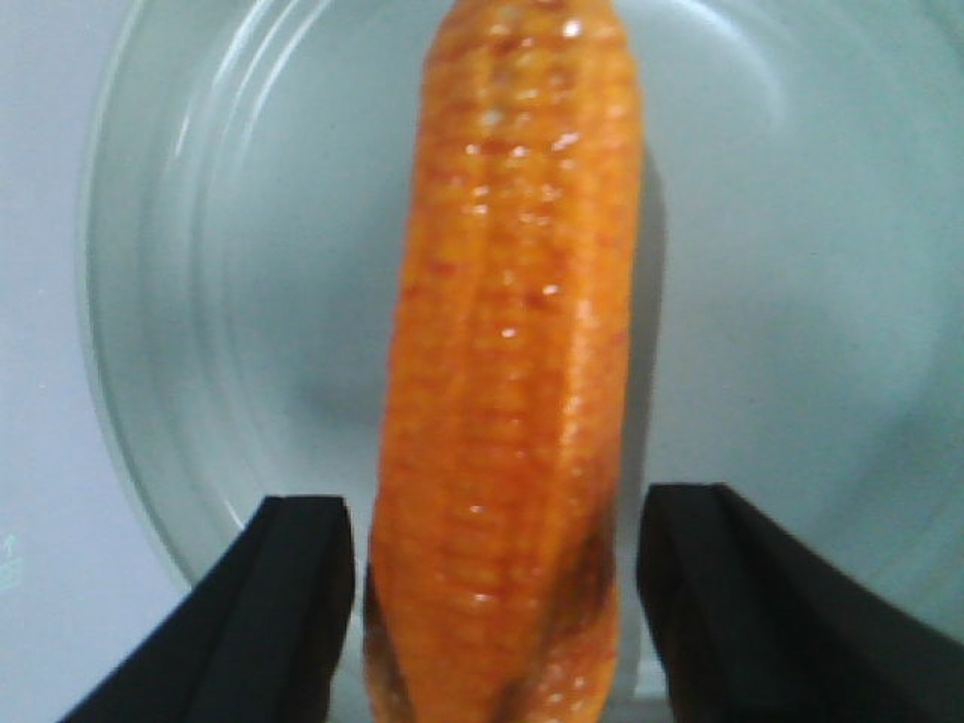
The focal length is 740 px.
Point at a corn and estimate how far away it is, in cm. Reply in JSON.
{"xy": [506, 377], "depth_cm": 11.4}
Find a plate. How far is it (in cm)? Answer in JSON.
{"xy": [228, 302], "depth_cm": 17.1}
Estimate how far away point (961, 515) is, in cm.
12.7
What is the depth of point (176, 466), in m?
0.164
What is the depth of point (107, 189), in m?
0.158
